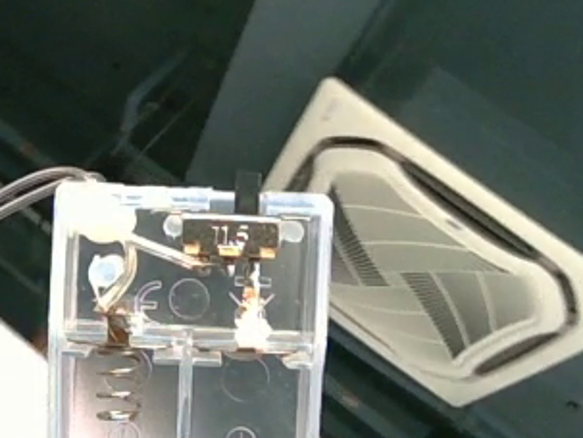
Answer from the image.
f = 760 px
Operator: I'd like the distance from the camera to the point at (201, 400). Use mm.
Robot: 88 millimetres
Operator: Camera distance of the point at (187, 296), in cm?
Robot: 8.8 centimetres
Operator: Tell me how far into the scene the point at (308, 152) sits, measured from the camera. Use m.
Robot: 2.085 metres
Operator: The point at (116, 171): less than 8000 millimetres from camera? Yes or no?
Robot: yes
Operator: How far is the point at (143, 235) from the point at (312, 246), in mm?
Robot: 20 millimetres
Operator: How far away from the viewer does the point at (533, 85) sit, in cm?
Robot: 245.7 centimetres
